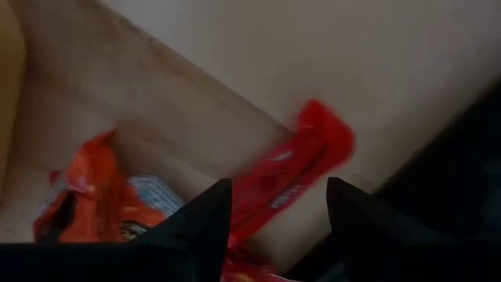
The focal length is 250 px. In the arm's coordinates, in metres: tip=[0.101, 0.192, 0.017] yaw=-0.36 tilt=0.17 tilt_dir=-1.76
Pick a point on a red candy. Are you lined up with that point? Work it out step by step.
Red candy: pixel (305, 160)
Where the gripper would land: (275, 166)
Error right in the picture ~ 0.013 m
Error up in the picture ~ 0.004 m
Picture right, in the arm's axes = (cos(yaw), sin(yaw)) = (cos(-0.36), sin(-0.36)) = (0.936, -0.352)
Picture up, in the arm's axes = (-sin(yaw), cos(yaw)) = (0.352, 0.936)
Move = error right * picture right + error up * picture up = 0.013 * (0.936, -0.352) + 0.004 * (0.352, 0.936) = (0.014, -0.001) m
Target = tip + move = (0.101, 0.192) + (0.014, -0.001) = (0.115, 0.191) m
Length of the move = sqrt(0.014**2 + (-0.001)**2) = 0.014 m
Lined up (within 0.02 m)? 0.014 < 0.02, so yes
